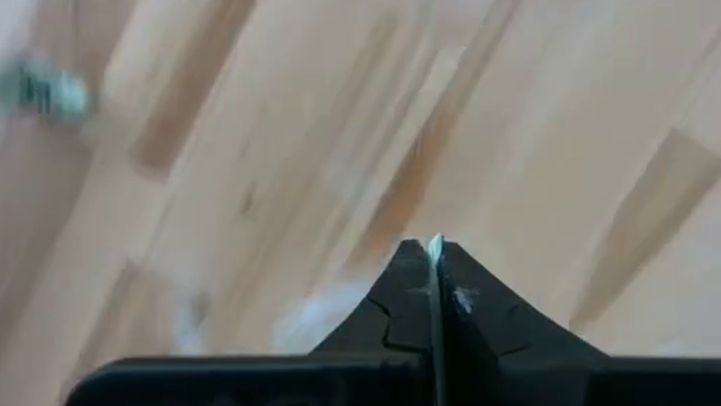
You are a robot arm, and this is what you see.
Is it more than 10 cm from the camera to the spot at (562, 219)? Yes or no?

yes

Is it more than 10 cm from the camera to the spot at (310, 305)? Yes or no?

yes

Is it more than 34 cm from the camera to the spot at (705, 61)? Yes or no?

no

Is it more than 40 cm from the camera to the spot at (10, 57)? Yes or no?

no

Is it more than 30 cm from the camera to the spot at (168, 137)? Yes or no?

no

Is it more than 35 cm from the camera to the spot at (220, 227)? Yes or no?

no

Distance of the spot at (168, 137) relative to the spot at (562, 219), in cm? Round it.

18

